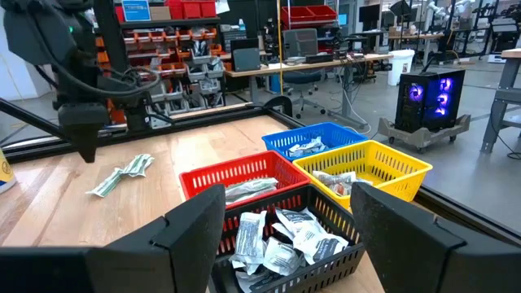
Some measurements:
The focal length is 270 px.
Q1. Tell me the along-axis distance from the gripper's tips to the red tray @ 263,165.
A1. Approx. 29.0 cm

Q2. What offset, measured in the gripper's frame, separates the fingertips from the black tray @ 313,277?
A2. Right: 3.7 cm, then down: 13.6 cm, then forward: 8.6 cm

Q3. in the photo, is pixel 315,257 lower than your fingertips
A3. Yes

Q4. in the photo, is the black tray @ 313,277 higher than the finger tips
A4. No

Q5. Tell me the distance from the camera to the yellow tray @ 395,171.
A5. Approx. 38.8 cm

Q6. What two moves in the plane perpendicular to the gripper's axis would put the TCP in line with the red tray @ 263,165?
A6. Left: 0.8 cm, then down: 11.7 cm

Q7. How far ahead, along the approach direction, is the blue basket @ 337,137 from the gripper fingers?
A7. Approx. 38.3 cm

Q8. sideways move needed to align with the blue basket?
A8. Right: 13.3 cm

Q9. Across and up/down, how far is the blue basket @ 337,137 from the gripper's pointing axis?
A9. Right: 13.3 cm, then down: 10.0 cm

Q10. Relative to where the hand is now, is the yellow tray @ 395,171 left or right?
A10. Right

